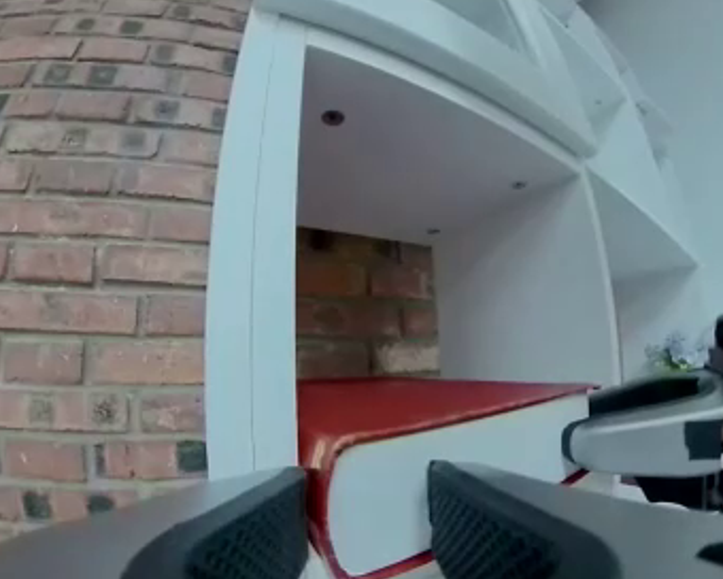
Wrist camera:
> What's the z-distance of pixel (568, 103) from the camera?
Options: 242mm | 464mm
242mm
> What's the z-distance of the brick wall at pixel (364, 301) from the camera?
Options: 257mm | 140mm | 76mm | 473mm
473mm
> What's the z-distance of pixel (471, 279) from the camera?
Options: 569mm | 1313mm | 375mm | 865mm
375mm
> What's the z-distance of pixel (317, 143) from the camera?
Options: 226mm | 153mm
226mm
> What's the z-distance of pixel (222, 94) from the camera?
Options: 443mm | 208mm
443mm
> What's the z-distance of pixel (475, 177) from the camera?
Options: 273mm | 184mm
273mm
